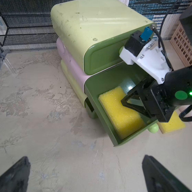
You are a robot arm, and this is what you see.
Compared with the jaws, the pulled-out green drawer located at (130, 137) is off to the right.
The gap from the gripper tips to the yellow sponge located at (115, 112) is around 20.2 cm.
